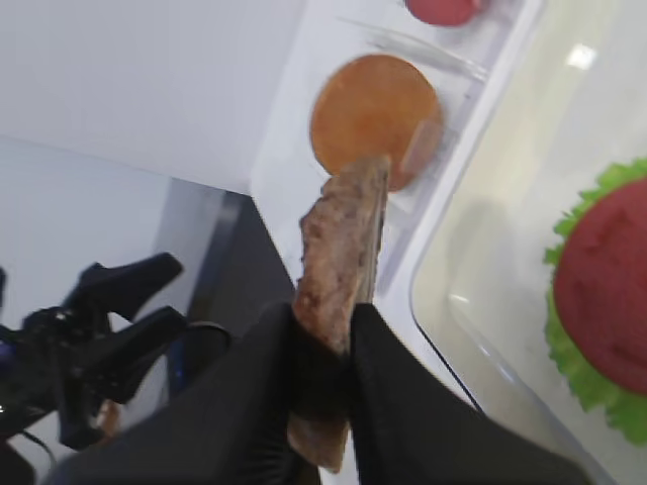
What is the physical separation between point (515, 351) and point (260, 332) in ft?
0.710

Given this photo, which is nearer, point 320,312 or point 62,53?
point 320,312

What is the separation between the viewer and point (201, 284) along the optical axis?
903 mm

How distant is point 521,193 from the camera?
28.9cm

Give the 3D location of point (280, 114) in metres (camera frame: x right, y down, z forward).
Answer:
(-0.067, -0.167, 0.729)

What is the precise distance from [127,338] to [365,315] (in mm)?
278

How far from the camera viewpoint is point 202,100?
73.1cm

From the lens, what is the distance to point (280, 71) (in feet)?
2.478

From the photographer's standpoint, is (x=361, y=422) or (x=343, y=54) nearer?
(x=361, y=422)

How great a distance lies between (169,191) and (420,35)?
1050mm

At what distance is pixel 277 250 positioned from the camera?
25.18 inches

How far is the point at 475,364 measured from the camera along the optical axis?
11.15 inches

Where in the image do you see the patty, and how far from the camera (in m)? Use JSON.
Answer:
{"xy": [344, 232], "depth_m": 0.111}

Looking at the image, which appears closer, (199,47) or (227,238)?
(199,47)

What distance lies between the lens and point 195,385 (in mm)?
79

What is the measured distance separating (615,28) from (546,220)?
0.103 m

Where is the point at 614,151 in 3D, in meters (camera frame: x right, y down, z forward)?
(0.140, -0.037, 0.242)

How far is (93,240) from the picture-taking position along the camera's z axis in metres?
1.314
